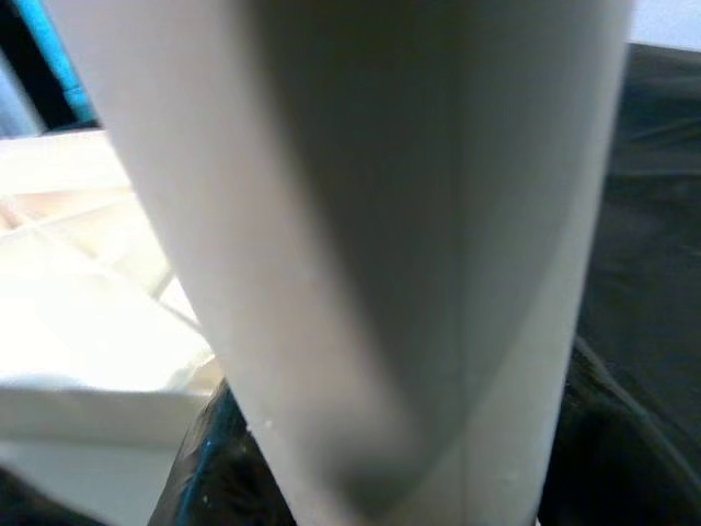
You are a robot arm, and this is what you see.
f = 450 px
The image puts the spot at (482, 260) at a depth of 5.2 cm.
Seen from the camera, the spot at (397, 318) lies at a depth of 5.3 cm.
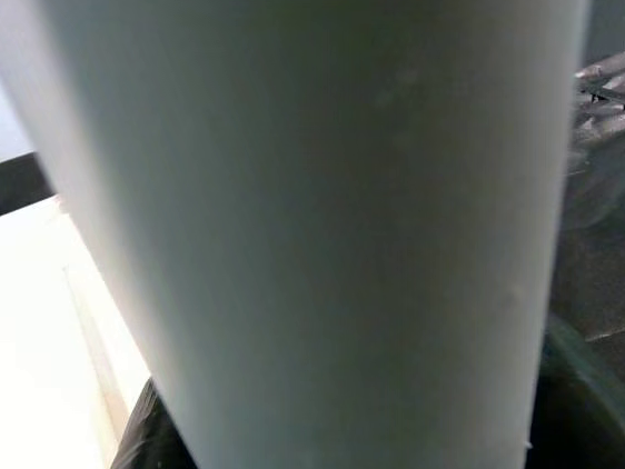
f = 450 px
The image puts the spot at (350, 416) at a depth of 6.1 cm.
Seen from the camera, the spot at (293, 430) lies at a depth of 6.3 cm.
